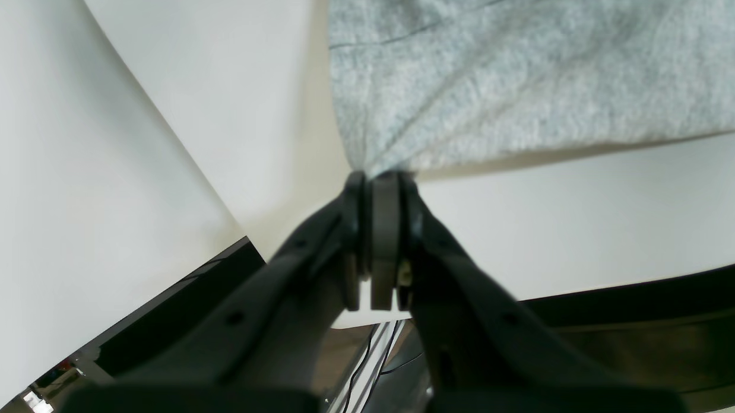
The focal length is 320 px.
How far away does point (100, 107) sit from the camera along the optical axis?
1.452ft

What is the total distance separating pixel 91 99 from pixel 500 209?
0.528m

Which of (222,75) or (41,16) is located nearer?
(222,75)

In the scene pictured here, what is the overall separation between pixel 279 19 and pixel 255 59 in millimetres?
39

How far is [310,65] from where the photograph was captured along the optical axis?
0.245 m

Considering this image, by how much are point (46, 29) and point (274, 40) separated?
0.381 meters

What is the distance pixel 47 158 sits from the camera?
41.0 centimetres

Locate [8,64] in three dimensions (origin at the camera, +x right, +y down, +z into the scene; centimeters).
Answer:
(-42.9, -17.0, 38.9)

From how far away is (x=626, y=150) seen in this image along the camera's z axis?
6.69 inches

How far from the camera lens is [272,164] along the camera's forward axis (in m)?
0.301

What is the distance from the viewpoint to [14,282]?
377mm

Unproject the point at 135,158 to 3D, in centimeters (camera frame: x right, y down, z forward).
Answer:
(-32.5, -6.8, 46.0)

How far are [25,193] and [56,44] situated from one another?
0.192 m

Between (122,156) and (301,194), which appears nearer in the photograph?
(301,194)

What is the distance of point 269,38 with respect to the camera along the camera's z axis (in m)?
0.251

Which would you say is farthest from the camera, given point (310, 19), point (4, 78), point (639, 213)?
point (4, 78)

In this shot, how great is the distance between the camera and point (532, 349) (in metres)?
0.054

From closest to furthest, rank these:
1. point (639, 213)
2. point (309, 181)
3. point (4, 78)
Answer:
point (639, 213) → point (309, 181) → point (4, 78)

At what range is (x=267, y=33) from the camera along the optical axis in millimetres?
250

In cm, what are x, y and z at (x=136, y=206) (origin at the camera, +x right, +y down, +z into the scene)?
(-32.4, 0.0, 46.0)

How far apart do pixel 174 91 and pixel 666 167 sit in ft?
1.274

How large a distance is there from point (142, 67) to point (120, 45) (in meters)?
0.033

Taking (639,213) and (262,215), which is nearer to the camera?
(639,213)
